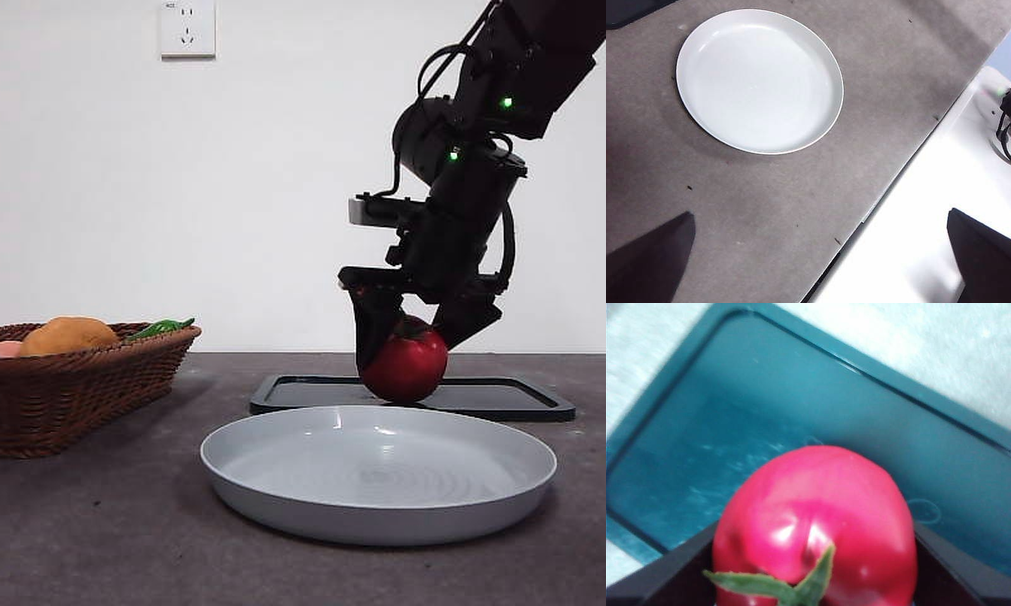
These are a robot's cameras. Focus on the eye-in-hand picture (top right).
What is the distance between the camera and the plate @ (760, 80)?
A. 40.1 cm
B. 70.0 cm
C. 122.1 cm
-> A
How wide is the plate @ (760, 80) from the gripper's point of view?
A. 40.0 cm
B. 18.9 cm
-> B
